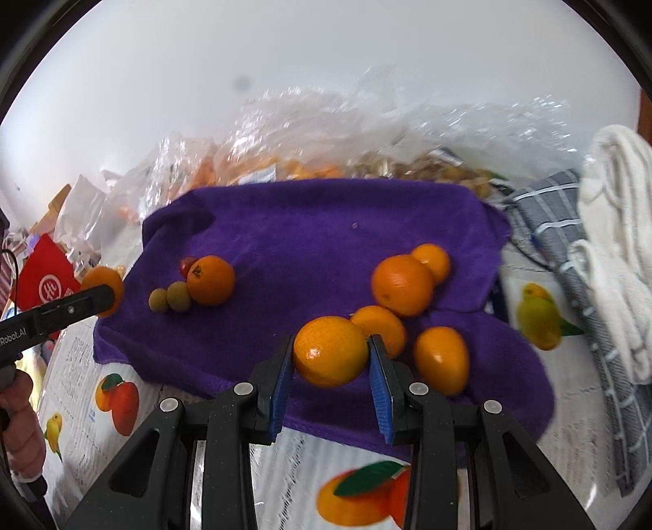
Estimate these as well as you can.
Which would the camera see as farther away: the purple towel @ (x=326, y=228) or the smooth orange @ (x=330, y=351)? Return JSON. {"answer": "purple towel"}
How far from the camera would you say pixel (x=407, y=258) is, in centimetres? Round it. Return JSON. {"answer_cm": 15}
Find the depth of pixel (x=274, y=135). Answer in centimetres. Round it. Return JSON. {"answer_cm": 26}
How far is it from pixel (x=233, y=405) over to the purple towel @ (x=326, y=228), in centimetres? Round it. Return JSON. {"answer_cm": 19}
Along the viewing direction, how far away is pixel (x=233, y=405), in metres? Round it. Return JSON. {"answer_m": 0.07}
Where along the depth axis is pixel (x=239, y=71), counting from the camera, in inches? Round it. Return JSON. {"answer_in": 10}
